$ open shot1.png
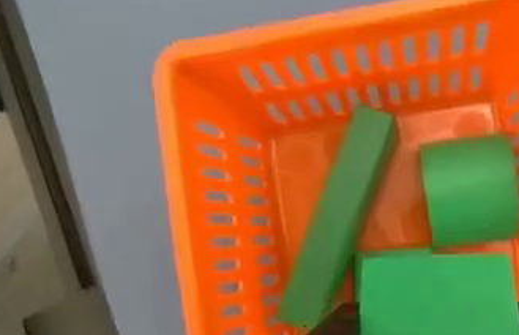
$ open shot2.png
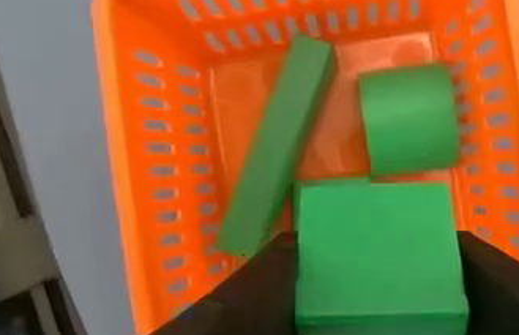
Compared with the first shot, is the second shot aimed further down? yes
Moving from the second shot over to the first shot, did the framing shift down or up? up
